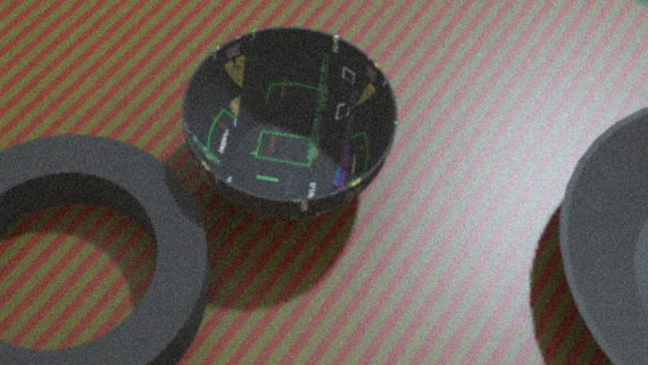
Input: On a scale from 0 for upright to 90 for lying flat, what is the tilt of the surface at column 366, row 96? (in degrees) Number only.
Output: 21
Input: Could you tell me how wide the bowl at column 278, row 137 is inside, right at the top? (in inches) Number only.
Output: 3
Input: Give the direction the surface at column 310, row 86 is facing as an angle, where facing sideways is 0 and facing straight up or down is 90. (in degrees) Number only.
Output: 37
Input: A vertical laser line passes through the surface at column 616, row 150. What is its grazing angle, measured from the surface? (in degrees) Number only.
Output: 57
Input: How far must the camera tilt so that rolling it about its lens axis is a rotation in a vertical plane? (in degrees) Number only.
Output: 58
